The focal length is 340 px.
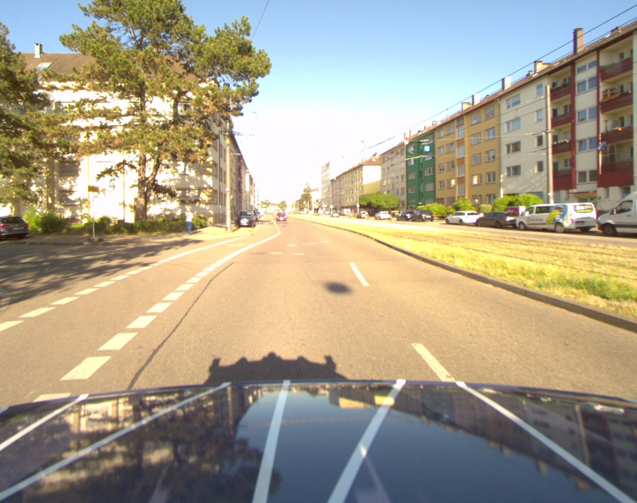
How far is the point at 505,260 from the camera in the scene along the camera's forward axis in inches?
430

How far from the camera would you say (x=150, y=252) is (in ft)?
45.8

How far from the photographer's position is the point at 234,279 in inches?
330

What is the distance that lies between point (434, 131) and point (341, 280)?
5824 cm

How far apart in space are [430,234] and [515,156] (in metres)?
27.3

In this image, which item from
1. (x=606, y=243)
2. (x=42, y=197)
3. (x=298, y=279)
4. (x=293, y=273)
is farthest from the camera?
(x=42, y=197)

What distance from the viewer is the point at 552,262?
10.5 m

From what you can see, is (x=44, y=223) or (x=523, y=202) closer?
(x=44, y=223)

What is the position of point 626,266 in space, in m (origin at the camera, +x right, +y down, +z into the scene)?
(7.94, 0.32, 9.76)

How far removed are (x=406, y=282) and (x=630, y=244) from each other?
52.1ft

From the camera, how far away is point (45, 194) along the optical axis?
32474 millimetres

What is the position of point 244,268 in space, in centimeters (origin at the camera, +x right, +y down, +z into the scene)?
(-222, 48, 986)

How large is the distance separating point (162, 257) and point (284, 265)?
5.08m

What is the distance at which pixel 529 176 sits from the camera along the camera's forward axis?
39.4m

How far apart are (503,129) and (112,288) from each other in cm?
4727

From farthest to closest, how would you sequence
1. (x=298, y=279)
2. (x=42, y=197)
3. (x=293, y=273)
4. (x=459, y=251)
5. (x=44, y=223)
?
(x=42, y=197) → (x=44, y=223) → (x=459, y=251) → (x=293, y=273) → (x=298, y=279)

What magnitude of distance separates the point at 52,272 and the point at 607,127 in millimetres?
41023

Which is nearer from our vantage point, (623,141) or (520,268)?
(520,268)

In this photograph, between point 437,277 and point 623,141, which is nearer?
point 437,277

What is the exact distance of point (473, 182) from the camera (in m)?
49.6

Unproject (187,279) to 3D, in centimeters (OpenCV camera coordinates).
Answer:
(-333, 68, 834)

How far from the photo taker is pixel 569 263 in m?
10.0

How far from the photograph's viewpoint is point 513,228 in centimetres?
3130
